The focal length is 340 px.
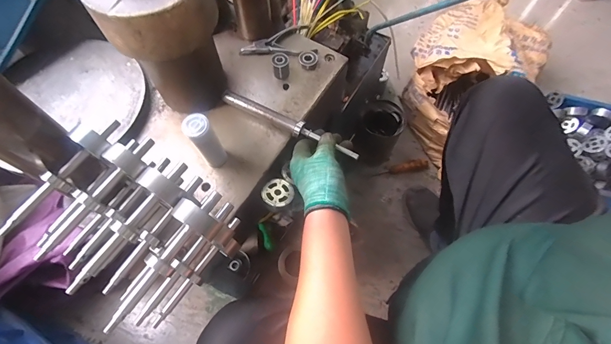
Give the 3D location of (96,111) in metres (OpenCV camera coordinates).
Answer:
(-0.339, -0.098, 0.544)

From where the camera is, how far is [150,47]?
401 mm

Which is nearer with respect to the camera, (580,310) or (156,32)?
(580,310)

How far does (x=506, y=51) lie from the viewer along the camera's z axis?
90.9 cm

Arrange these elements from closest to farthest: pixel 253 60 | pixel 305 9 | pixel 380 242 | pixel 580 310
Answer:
pixel 580 310 < pixel 253 60 < pixel 305 9 < pixel 380 242

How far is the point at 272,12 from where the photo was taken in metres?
0.632

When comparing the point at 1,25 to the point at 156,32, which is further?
the point at 1,25

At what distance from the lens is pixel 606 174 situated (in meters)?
0.865

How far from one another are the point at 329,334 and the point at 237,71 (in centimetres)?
46.2

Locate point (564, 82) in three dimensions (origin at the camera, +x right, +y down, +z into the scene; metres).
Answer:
(0.909, -0.315, 1.179)

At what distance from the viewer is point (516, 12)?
4.568 ft

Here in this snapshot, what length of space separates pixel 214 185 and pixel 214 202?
0.520 feet

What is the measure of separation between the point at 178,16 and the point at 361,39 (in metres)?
0.495

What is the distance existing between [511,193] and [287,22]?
0.606 meters

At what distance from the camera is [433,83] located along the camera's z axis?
972mm

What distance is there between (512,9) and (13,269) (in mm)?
1831

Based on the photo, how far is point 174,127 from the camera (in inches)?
22.05

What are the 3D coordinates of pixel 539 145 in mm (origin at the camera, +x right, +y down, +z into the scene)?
(356, -40, 510)

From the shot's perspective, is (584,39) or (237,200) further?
(584,39)

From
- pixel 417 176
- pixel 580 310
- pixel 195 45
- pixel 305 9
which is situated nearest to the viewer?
pixel 580 310

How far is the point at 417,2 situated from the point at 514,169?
1.085 metres

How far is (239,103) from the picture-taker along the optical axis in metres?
0.559

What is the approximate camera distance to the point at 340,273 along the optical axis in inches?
15.53
